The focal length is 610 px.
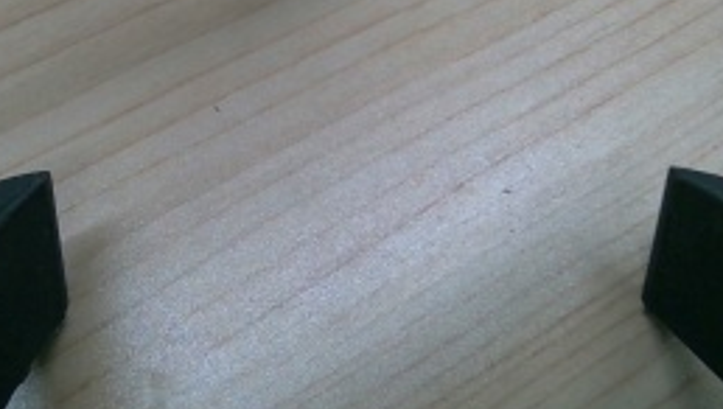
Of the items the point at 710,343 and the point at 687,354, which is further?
the point at 687,354

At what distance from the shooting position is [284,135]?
0.486ft

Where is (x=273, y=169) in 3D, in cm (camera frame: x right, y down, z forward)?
(-2.1, -0.9, 14.4)

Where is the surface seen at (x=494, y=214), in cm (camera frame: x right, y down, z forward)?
(3.0, 0.2, 14.5)

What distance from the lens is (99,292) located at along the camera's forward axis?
0.129 meters

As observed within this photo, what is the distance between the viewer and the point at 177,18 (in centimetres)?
15.9

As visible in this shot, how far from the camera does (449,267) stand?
0.457 ft

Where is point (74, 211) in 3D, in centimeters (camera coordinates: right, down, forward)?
(-6.7, 0.2, 13.5)

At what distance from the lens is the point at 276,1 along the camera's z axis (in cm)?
16.4

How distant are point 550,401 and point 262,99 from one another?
0.307 ft

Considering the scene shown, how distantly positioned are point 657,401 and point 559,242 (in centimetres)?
3.6

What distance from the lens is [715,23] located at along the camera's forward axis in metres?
0.174

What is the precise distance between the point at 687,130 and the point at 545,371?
7.3 cm

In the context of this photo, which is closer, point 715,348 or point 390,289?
point 715,348

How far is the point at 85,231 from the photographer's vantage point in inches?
5.25

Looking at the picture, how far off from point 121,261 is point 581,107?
118 millimetres

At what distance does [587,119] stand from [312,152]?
0.069 m

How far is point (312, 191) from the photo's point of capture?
0.143 m

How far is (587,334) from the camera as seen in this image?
0.448 feet

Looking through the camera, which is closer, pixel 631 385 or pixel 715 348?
pixel 715 348

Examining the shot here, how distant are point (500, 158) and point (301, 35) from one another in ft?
0.199
